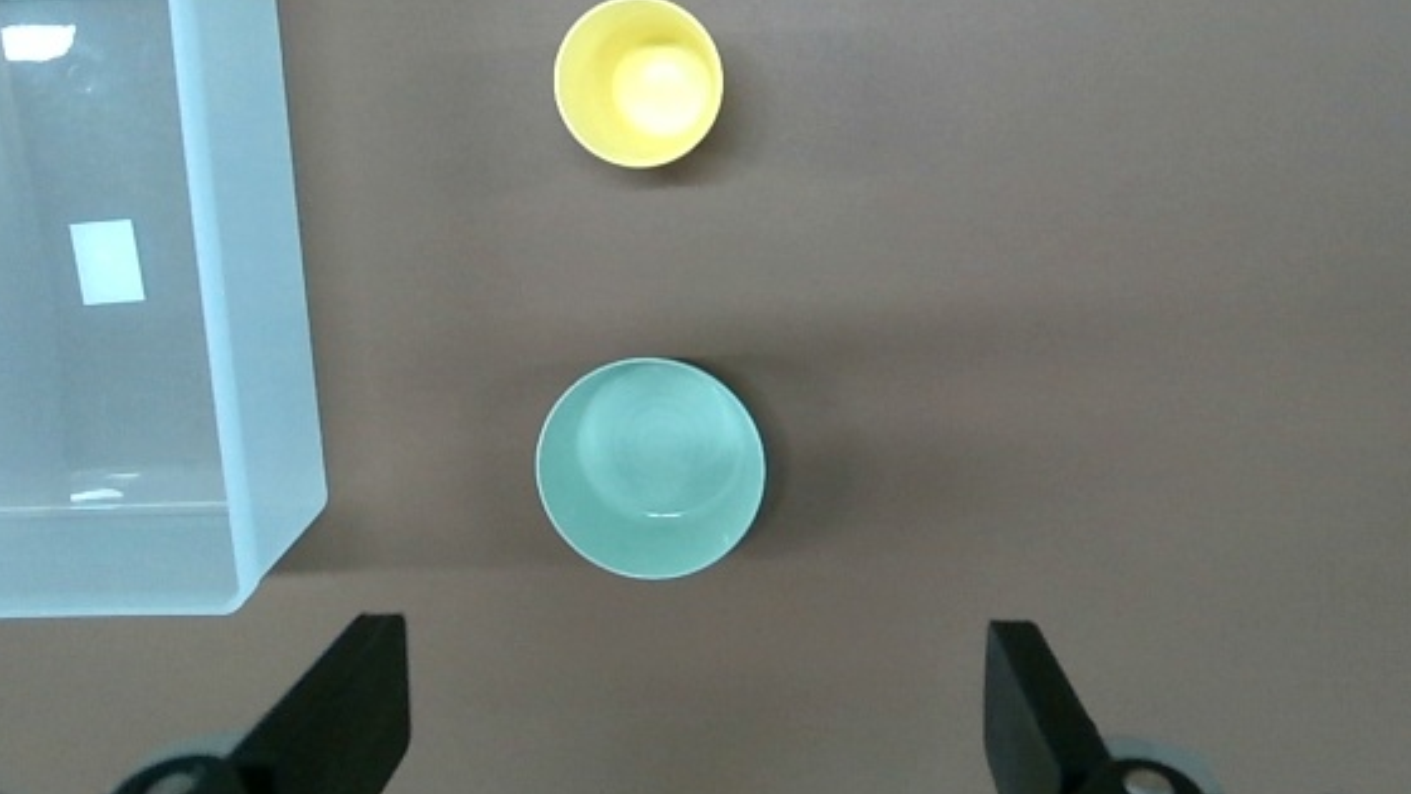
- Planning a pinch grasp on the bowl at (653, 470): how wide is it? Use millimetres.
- 126 millimetres
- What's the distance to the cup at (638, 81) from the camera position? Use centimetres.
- 52.0 centimetres
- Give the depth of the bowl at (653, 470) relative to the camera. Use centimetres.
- 56.3 centimetres
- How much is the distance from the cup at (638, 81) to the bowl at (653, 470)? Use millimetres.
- 220 millimetres
